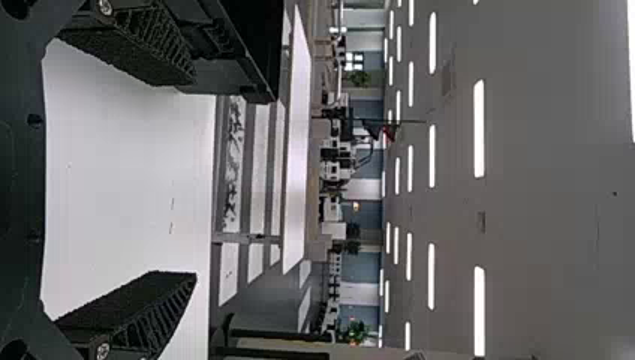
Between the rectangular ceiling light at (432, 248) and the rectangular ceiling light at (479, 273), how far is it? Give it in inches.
about 97.4 inches

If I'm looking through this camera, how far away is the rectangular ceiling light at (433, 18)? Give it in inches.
about 270.1 inches

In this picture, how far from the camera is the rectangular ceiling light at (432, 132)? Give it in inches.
about 265.1 inches

